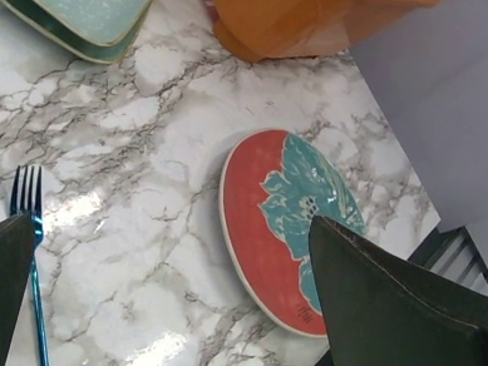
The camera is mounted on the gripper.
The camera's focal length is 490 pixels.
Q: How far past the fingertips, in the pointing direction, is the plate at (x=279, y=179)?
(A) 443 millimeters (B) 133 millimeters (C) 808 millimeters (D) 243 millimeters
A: (D) 243 millimeters
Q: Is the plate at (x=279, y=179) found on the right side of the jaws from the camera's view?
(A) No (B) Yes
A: (B) Yes
